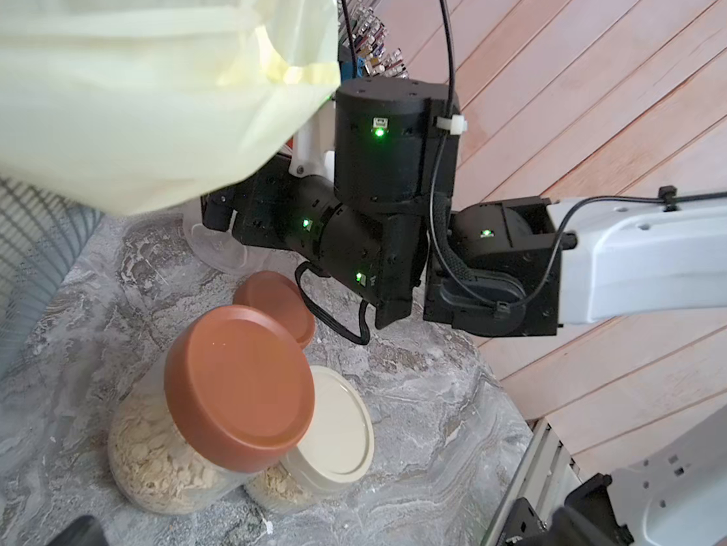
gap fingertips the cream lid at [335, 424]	208 millimeters
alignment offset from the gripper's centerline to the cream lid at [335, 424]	right: 4 millimeters, down: 128 millimeters
